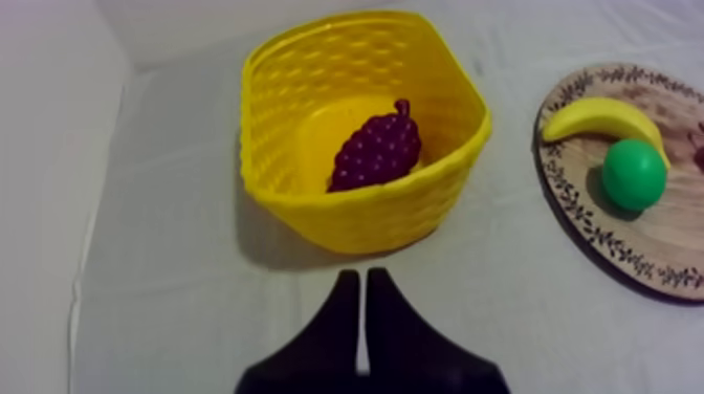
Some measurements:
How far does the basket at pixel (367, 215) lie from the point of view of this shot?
0.28 m.
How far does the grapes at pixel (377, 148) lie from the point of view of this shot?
0.36 m.
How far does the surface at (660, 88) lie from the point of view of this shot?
0.40 m.
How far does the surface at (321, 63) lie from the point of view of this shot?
0.43 m.
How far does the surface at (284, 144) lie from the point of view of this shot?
0.42 m.
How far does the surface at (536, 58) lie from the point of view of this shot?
0.47 m.
